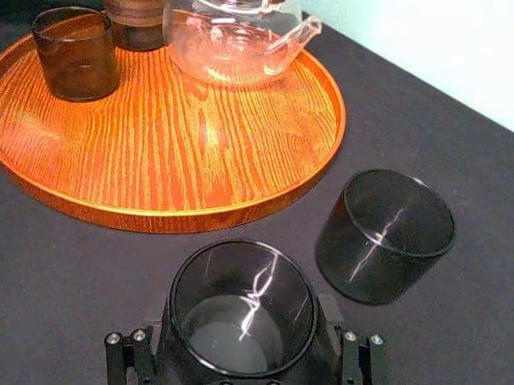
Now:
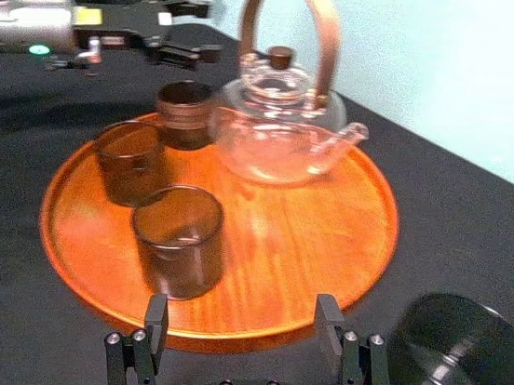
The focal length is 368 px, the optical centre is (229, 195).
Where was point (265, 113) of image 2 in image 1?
[221, 6]
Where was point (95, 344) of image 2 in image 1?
[41, 225]
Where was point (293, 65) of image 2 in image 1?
out of view
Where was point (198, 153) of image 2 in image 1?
[150, 55]
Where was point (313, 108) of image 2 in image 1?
[270, 2]
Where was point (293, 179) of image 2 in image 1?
[248, 81]
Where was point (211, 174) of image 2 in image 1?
[164, 75]
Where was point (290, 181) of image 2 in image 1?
[243, 83]
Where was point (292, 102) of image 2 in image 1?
out of view
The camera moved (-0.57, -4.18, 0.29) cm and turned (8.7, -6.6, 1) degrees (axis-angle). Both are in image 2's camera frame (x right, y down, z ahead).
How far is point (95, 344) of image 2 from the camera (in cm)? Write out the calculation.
In image 1: (41, 225)
Lens distortion: small
With the camera's turn undone = (41, 225) rotated by (-8.7, 6.6, -1) degrees = (89, 282)
Parallax in y = 282 - 344 = -62 px
Pixels from centre = 282 - 195 = 87 px
Depth = (focal length * move down - pixels from centre * move ahead) / parallax = (368 * (-4.18) - 87 * 0.29) / (-62) = (-1538.24 - 25.23) / (-62) = -1563.47 / (-62) = 25.2 cm
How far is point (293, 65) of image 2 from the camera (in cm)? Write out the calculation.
In image 1: out of view, so can't triangulate
Estimated depth ~ 36.0 cm
